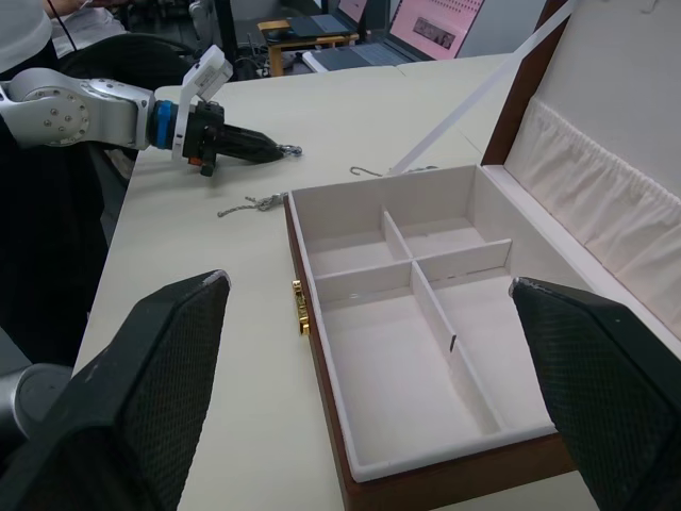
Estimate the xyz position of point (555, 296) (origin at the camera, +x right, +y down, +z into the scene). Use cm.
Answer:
(4.4, 0.8, 8.4)

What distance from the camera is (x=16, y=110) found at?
0.343 m

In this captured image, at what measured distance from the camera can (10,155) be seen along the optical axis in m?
0.358

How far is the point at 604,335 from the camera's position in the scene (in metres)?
0.068

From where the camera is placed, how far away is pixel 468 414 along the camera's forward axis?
9.15 inches

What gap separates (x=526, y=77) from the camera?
0.296 metres

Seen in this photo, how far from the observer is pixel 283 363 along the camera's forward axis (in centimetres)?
26.7

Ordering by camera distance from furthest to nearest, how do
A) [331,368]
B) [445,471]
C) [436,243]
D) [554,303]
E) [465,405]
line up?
[436,243], [465,405], [331,368], [445,471], [554,303]

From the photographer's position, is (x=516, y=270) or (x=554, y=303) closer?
(x=554, y=303)

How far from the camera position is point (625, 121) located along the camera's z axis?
251mm

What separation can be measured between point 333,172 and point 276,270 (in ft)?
0.511

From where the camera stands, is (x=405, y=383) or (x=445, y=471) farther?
(x=405, y=383)

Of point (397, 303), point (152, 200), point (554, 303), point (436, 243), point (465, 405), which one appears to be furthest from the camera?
point (152, 200)

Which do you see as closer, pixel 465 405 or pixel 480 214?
pixel 465 405

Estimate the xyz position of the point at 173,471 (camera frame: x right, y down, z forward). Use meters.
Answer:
(-0.028, 0.036, 0.069)

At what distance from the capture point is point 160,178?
44.5 cm

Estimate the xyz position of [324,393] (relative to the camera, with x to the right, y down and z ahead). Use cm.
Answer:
(-0.9, 7.1, 21.5)

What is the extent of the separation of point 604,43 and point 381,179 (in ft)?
0.553

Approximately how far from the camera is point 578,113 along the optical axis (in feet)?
0.925

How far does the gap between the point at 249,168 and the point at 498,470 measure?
1.232ft

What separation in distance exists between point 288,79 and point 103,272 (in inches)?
18.01

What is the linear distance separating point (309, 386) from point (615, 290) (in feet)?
0.640

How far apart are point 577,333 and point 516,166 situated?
0.951 feet
